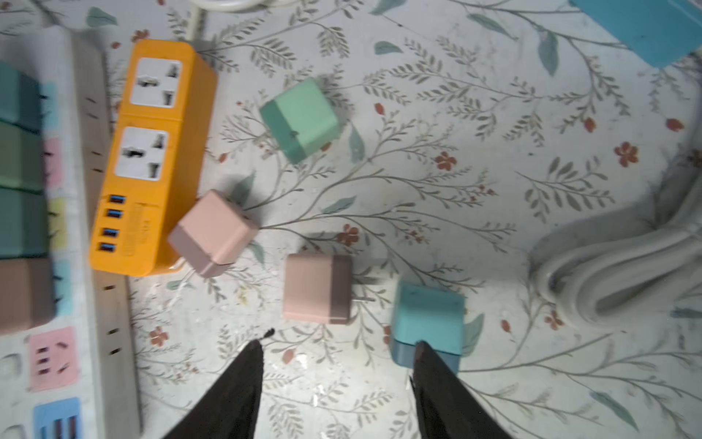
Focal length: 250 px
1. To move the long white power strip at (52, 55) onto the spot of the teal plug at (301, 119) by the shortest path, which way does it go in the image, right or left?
Right
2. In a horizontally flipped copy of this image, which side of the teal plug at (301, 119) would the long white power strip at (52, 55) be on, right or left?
Right
